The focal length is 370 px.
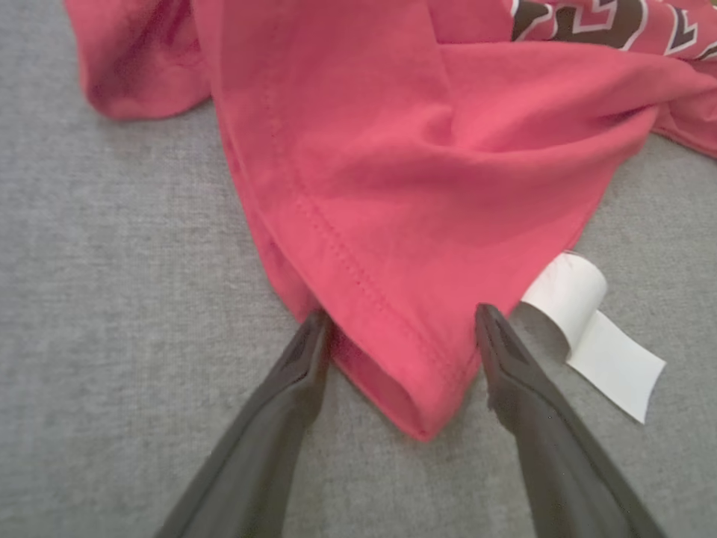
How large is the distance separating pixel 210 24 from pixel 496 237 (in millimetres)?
97

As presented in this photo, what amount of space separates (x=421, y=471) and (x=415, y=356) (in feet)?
0.098

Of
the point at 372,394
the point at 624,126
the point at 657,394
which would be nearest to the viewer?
the point at 372,394

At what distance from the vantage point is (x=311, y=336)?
9.1 centimetres

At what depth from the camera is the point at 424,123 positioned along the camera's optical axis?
0.357 feet

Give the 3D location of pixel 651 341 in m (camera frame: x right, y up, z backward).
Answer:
(0.107, -0.027, -0.120)

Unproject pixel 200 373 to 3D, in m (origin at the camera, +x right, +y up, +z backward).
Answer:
(-0.037, -0.025, -0.089)

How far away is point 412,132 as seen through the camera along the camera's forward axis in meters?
0.106

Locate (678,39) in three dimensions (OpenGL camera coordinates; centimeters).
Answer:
(14.9, 10.8, -15.2)

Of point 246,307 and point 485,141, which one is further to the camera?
point 485,141

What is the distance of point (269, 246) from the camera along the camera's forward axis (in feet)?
0.334

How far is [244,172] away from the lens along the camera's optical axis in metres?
0.100

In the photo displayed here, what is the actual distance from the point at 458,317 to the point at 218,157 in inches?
3.35

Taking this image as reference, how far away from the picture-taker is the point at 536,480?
6.3cm

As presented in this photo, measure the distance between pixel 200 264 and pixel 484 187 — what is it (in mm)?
84

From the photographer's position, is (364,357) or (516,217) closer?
(364,357)

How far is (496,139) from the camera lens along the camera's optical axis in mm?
120

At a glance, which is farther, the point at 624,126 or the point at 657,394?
the point at 624,126

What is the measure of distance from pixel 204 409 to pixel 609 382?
0.395 ft

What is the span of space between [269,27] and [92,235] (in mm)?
68

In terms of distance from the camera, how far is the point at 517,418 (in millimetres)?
74

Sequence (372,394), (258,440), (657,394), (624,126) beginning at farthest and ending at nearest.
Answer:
1. (624,126)
2. (657,394)
3. (372,394)
4. (258,440)

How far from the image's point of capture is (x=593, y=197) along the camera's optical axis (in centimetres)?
13.0
